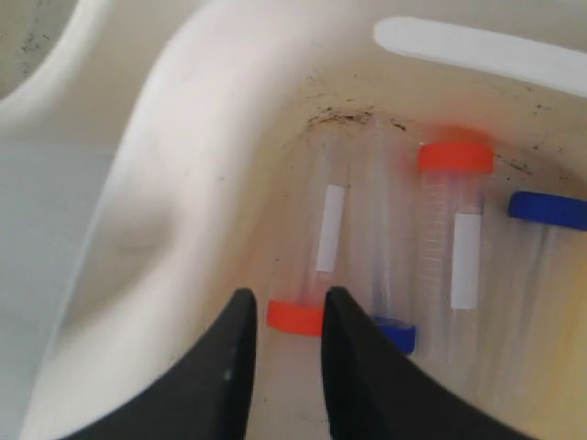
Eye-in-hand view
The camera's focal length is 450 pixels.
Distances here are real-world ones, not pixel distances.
measured distance point (573, 58) to point (185, 227)	0.135 meters
point (573, 58) observed depth	0.131 meters
which farther point (185, 227) or point (389, 21)	Point (185, 227)
measured depth of point (517, 418)	0.217 meters
real distance point (32, 352) to point (466, 265)	0.260 meters
front-most of point (455, 369), point (32, 352)	Point (455, 369)
point (466, 265) camera depth	0.228 meters
